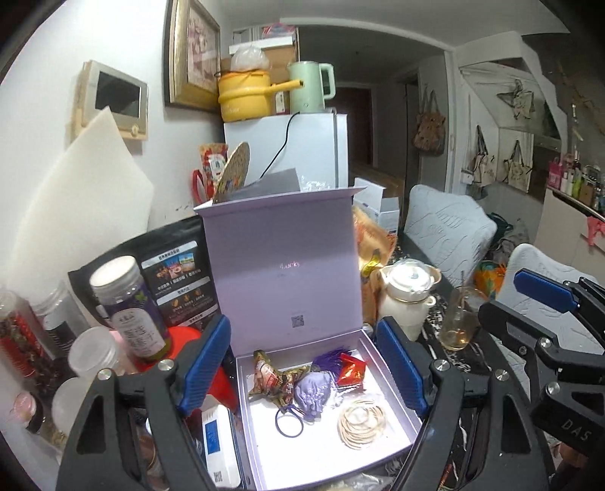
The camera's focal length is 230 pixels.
I need to know: is the black snack bag located at (171, 272) nearer the camera than the purple tassel located at (328, 358) is? (Y/N) Answer: Y.
For this image, is the spot at pixel (131, 165) less than 30 centimetres away from the camera? (Y/N) Answer: N.
Compared to the patterned sachet located at (273, 379), how much farther from the lens is the orange bag located at (373, 249)? Tell me briefly. Answer: Close to 5.9 centimetres.
Estimate how far from the lens the lilac box located at (393, 405) is. Tell me briefly. Answer: 28.1 centimetres.
Can you tell how far the red packet located at (352, 372) is from the camera? Tell me briefly. Answer: Estimated at 32.8 centimetres.
distance camera the white teapot located at (410, 295)
Tell me briefly. Answer: About 33.2 centimetres.
Which is closest to the camera between the spot at pixel (146, 306) and the lavender silk pouch located at (314, 393)? Tell me briefly. Answer: The spot at pixel (146, 306), I think.
